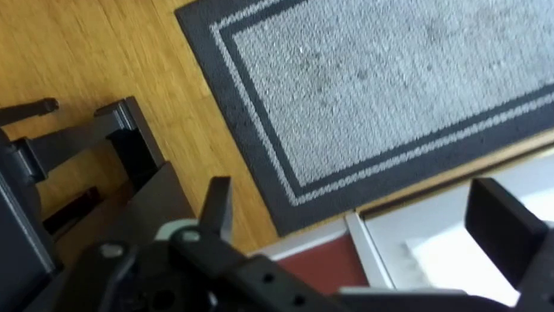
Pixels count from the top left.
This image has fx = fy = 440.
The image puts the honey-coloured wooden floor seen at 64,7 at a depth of 1.2m.
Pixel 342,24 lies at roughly 1.2m from the camera.
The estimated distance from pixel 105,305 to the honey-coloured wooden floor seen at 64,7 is 1.3m.
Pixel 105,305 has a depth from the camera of 0.1m.
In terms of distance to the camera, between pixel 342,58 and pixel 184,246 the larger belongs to pixel 342,58.
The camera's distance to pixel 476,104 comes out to 1.3m.
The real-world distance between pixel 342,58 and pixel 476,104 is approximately 0.4m.
